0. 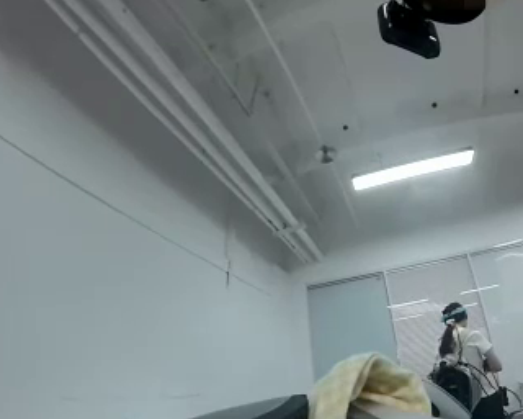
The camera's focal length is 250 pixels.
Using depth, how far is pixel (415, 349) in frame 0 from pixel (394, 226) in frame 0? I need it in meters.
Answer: 1.63 meters
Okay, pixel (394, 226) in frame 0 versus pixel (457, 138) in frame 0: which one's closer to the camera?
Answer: pixel (457, 138) in frame 0
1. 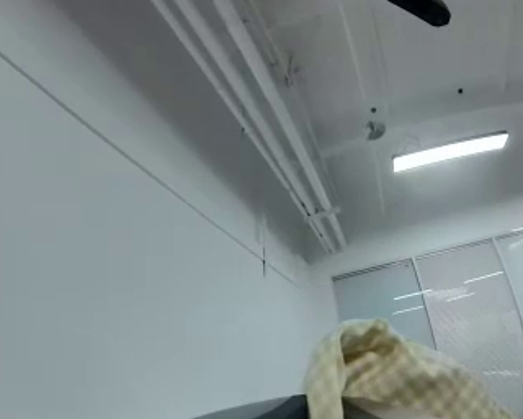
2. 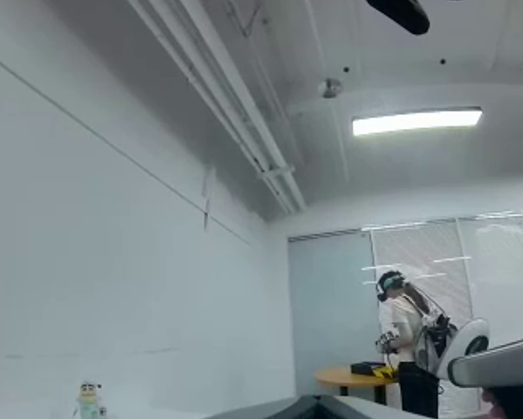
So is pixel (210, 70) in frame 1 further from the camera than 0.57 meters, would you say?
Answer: yes
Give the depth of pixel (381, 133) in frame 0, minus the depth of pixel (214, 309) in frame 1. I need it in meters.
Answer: 1.47 meters
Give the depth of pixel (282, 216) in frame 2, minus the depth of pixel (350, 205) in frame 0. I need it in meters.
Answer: 0.52 meters
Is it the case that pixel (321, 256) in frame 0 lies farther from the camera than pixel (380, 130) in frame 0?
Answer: yes
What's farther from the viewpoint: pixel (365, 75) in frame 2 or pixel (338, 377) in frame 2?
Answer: pixel (365, 75) in frame 2
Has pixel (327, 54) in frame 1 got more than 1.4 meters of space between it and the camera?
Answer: yes
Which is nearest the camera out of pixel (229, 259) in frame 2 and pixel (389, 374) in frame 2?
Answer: pixel (389, 374) in frame 2
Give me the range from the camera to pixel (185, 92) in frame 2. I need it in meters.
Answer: 2.23 meters
